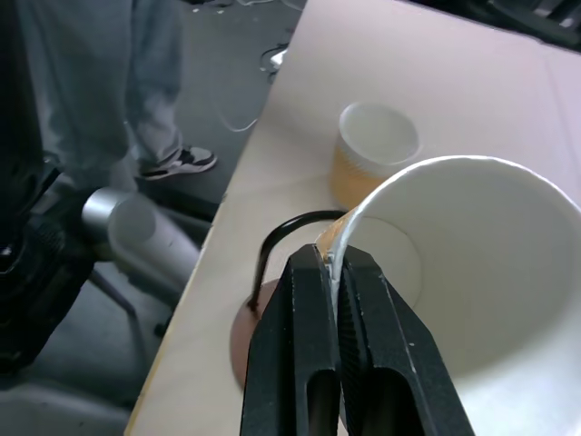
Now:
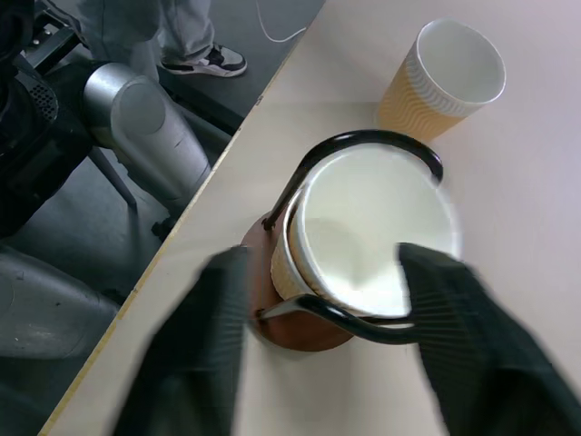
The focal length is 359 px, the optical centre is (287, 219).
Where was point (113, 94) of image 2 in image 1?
[107, 214]
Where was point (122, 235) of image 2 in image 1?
[124, 345]
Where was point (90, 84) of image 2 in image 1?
[86, 209]
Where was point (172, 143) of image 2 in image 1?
[165, 244]
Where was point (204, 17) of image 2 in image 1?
[170, 126]
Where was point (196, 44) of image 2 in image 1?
[167, 150]
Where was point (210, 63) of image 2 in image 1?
[182, 163]
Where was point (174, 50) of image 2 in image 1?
[148, 160]
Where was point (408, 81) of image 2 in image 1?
[344, 156]
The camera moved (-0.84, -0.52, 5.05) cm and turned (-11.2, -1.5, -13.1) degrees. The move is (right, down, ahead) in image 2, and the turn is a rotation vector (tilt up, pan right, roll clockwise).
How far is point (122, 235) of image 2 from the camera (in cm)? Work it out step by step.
Match in image 1: (124, 345)
Lens distortion: small
Without the rotation = (124, 345) rotated by (11.2, 1.5, 13.1) degrees = (126, 233)
Shift in x = 126 − 122 = 4 px, too small to triangulate
Depth ≈ 99.8 cm
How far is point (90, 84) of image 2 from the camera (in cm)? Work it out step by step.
Match in image 1: (86, 209)
Lens distortion: small
Without the rotation = (86, 209) rotated by (11.2, 1.5, 13.1) degrees = (107, 93)
Shift in x = 107 − 90 = 17 px
Pixels from centre = 107 − 287 = -180 px
Depth = (focal length × move right − pixels from centre × move ahead) / shift = (359 × (-0.84) − (-180) × 5.05) / 17 = (-301.56 − (-909)) / 17 = 607.44 / 17 = 35.7 cm
